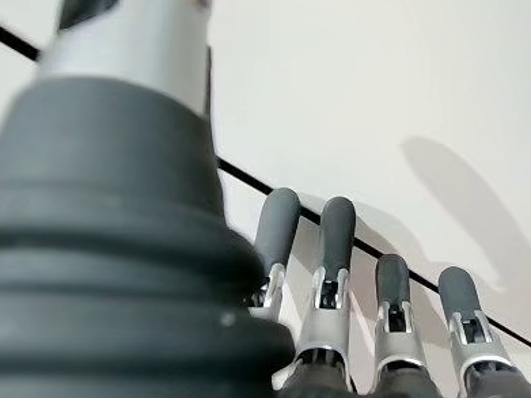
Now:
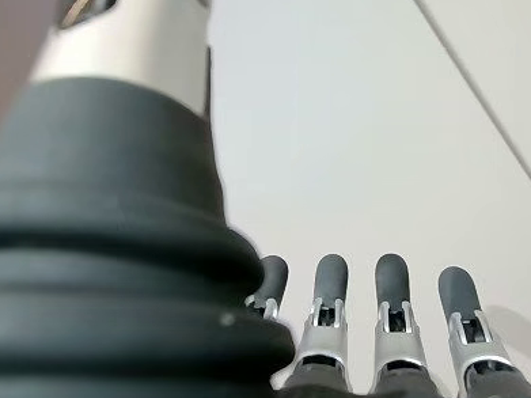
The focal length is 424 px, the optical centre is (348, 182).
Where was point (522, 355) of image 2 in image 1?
out of view
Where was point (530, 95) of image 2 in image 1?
[427, 201]
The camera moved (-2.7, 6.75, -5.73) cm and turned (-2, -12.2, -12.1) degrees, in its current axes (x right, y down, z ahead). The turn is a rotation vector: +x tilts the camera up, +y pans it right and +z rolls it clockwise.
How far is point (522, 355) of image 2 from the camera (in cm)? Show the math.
Same point in image 1: out of view, so can't triangulate
Estimated depth ≈ 36.6 cm
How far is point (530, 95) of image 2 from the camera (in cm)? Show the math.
Same point in image 1: (427, 201)
Lens distortion: small
Without the rotation = (427, 201) rotated by (2, 12.2, 12.1) degrees = (520, 214)
Disparity in y = 214 - 95 = 119 px
Pixels from centre = 214 - 182 = 32 px
Depth = (focal length * move down - pixels from centre * move ahead) / disparity = (424 * 6.75 - 32 * (-5.73)) / 119 = (2862 - (-183.36)) / 119 = 3045.36 / 119 = 25.6 cm
